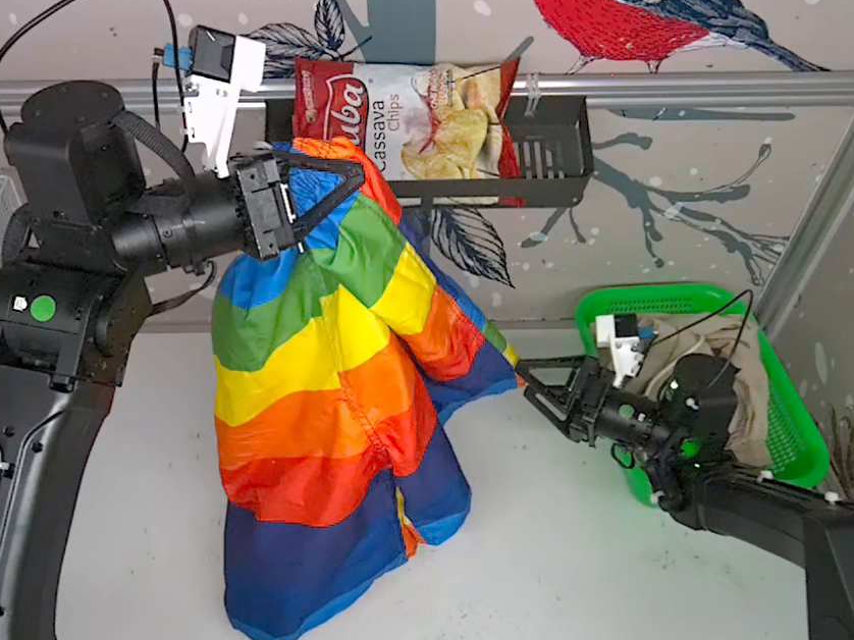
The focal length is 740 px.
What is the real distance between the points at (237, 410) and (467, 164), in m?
0.43
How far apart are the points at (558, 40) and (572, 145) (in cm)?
13.2
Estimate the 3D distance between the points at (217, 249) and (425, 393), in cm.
28.1
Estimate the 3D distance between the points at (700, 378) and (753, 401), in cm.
33.5
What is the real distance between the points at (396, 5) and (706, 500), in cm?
68.7
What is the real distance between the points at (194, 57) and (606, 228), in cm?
84.6
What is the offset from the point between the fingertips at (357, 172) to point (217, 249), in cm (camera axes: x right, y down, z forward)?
-9.5, 6.5, -4.3
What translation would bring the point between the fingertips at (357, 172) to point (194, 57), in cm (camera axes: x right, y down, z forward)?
-10.4, -5.4, -7.2
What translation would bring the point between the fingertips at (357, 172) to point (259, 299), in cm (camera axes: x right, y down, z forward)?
-8.3, 8.6, 6.9
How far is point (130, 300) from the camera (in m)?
0.46
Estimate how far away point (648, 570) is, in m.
0.96
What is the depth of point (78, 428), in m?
0.44
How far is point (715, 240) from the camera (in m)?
1.18
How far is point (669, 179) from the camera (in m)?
1.11
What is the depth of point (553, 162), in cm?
97.3
